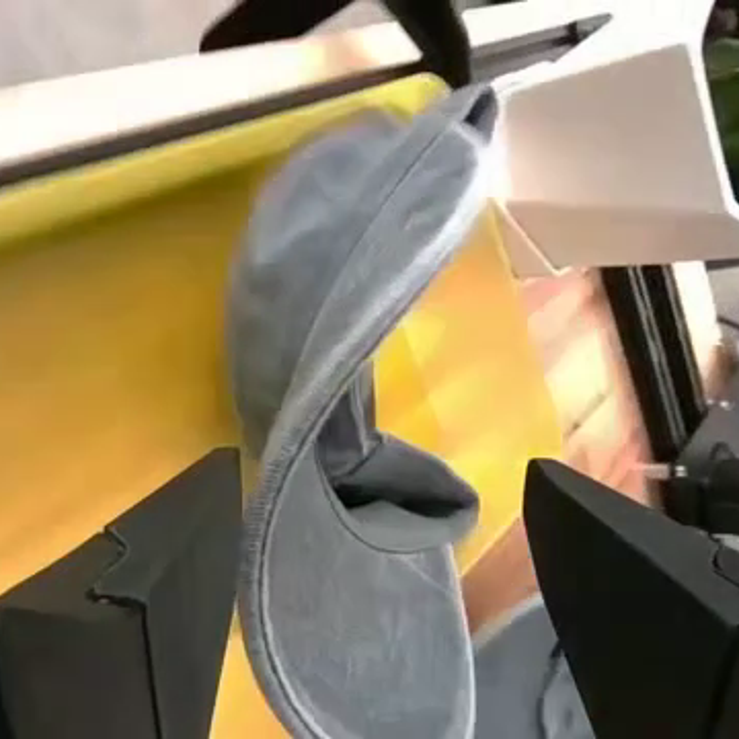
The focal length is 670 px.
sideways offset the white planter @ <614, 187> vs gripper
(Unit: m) 0.119 m right, roughly.
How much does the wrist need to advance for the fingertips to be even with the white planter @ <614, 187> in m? Close to 0.243 m.
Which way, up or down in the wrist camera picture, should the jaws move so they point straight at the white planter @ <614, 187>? In the picture, up.
